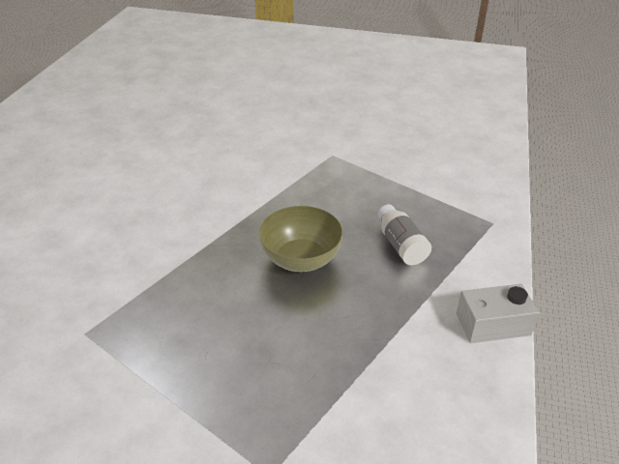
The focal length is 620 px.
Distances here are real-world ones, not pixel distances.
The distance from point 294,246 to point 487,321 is 0.32 m.
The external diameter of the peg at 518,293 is 0.03 m.
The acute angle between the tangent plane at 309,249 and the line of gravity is 90°.
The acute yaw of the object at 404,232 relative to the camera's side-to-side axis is 69°.
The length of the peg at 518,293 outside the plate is 0.01 m.
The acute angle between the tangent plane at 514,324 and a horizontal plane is 90°.
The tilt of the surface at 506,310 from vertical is 89°.
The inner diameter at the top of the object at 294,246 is 0.12 m.
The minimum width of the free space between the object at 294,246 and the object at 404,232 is 0.08 m.
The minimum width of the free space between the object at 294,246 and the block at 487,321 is 0.19 m.
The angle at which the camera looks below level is 40°.
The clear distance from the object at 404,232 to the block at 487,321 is 0.11 m.
